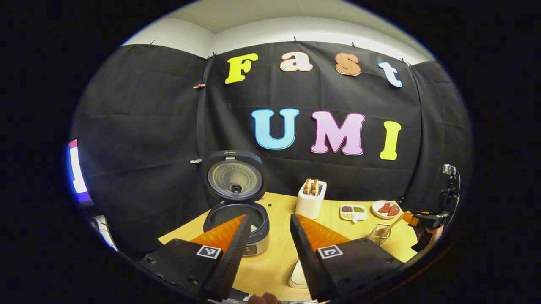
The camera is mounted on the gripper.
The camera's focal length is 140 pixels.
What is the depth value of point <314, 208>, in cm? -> 58.1 centimetres.
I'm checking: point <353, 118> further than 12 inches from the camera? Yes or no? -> Yes.
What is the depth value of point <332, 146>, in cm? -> The depth is 81.2 centimetres.
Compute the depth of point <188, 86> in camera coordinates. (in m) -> Somewhere near 0.846 metres.
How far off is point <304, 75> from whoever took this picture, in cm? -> I'd say 76.8 centimetres.
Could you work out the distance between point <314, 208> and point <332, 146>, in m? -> roughly 0.466 metres
